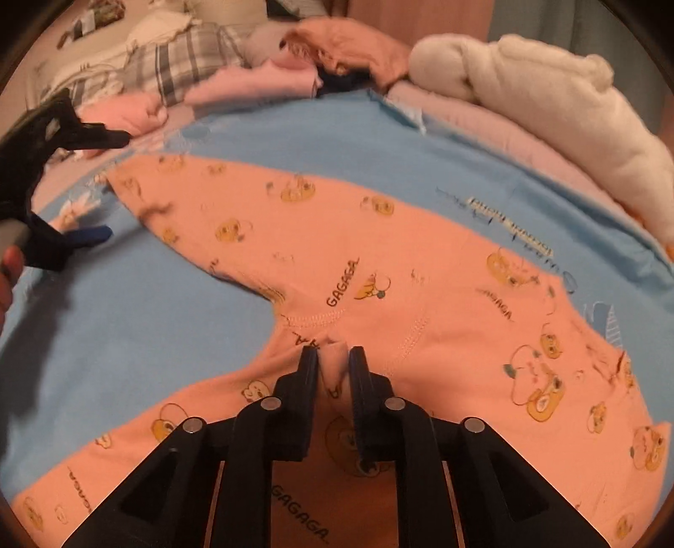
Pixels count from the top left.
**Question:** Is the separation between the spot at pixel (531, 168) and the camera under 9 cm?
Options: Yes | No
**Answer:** No

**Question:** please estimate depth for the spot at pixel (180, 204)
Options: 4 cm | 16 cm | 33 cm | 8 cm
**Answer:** 16 cm

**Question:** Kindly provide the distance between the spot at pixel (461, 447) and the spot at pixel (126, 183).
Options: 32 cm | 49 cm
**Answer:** 32 cm

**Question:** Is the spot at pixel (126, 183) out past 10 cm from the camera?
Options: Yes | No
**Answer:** Yes

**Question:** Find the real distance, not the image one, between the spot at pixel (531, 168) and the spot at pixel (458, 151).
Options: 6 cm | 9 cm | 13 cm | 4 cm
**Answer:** 9 cm

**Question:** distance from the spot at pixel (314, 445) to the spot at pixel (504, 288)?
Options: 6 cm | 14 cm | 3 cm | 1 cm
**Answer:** 14 cm

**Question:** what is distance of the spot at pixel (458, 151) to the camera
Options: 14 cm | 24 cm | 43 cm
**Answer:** 24 cm

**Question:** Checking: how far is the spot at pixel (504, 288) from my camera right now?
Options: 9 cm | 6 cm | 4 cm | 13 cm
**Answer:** 13 cm

